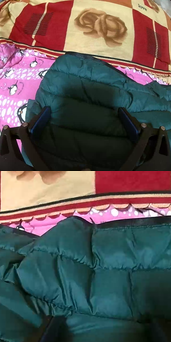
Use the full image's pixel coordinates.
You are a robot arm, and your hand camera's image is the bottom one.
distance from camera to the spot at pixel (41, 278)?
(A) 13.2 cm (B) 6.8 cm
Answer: A
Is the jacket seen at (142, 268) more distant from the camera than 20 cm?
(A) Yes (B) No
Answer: B
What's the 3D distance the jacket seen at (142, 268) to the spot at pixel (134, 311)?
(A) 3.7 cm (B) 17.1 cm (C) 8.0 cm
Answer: A
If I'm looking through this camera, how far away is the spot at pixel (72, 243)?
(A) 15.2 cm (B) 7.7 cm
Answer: A
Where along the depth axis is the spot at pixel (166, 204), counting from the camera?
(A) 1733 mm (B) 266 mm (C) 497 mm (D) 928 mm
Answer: B
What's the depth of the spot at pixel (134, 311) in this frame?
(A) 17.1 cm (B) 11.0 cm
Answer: B
